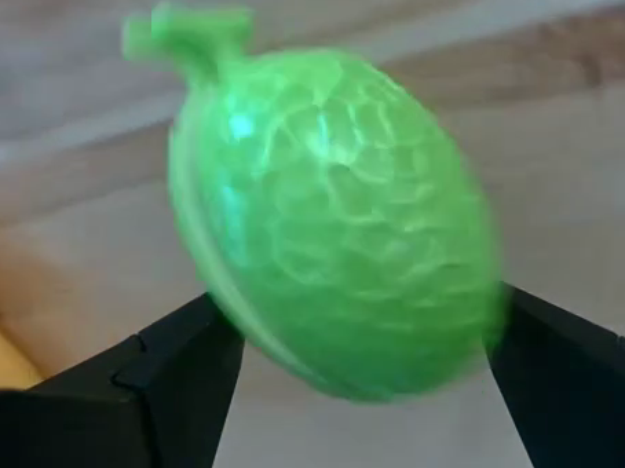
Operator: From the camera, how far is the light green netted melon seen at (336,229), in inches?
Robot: The camera is 2.9 in from the light green netted melon seen at (336,229).
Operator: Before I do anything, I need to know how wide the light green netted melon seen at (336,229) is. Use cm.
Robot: It's about 5.2 cm across.
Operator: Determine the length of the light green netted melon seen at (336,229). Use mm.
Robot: Maybe 84 mm.
